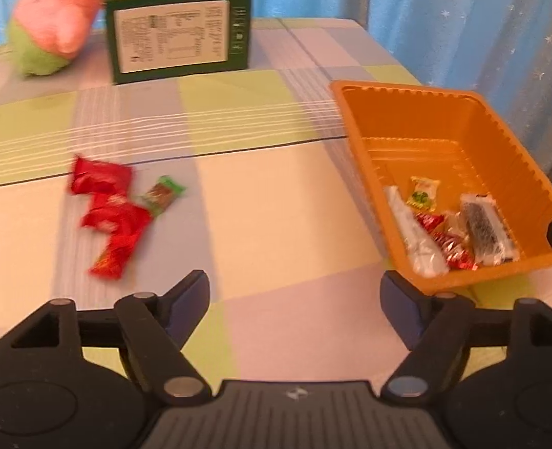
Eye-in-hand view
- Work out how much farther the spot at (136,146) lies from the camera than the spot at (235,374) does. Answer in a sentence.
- The distance from the camera to the spot at (136,146) minus the distance to the spot at (235,374) comes out to 14.0 centimeters.
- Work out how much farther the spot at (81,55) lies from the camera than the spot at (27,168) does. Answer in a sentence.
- The distance from the camera to the spot at (81,55) minus the distance to the spot at (27,168) comes out to 16.5 centimeters.
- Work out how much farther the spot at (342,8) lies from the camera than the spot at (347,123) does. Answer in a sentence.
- The distance from the camera to the spot at (342,8) minus the distance to the spot at (347,123) comes out to 37.4 centimeters.
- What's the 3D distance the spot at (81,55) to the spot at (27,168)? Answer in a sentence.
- The segment joining the spot at (81,55) and the spot at (27,168) has a length of 27.4 centimeters.
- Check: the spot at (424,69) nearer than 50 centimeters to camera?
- No
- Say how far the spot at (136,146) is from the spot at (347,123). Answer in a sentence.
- Measured in 3D, the distance from the spot at (136,146) to the spot at (347,123) is 23.0 centimeters.
